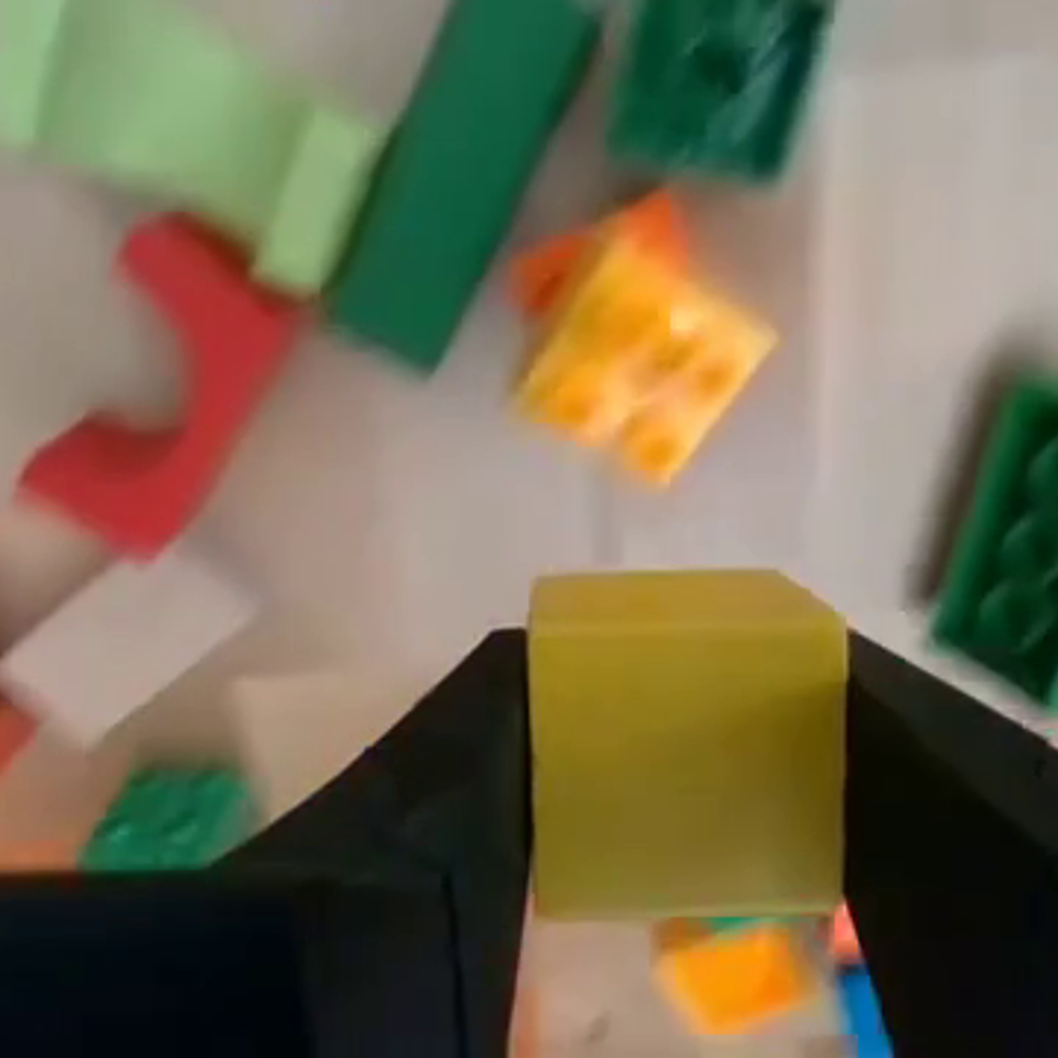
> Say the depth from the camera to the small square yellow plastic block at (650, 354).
15.7 cm
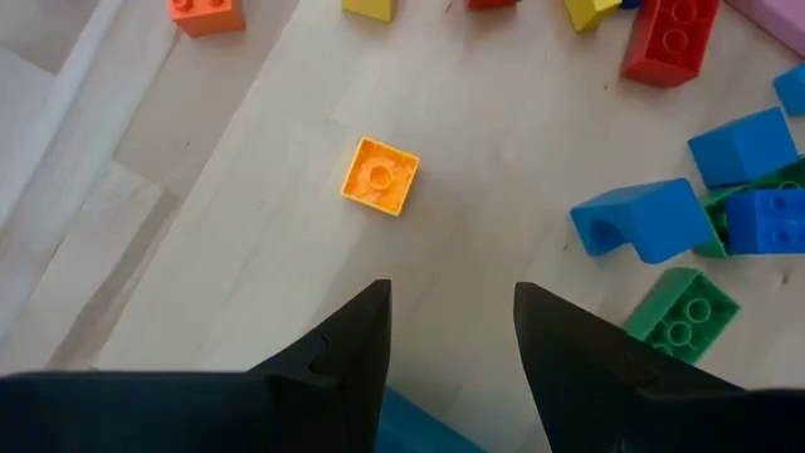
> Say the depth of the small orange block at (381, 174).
21.3 cm
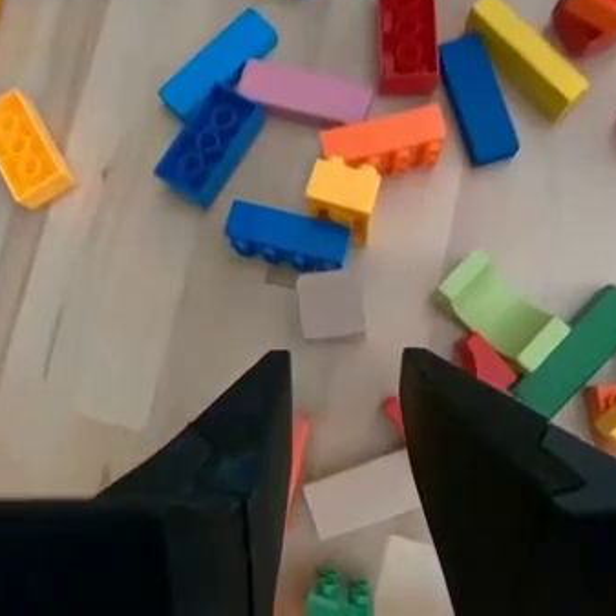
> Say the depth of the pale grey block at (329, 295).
32.5 cm
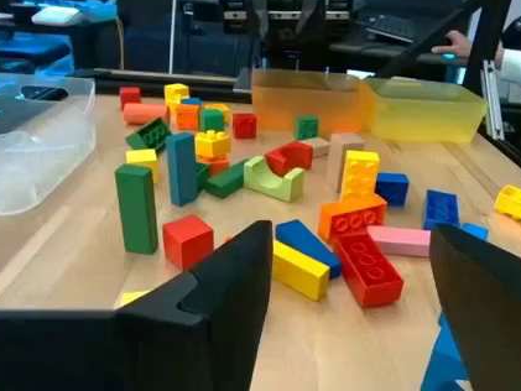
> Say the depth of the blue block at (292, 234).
35.7 cm
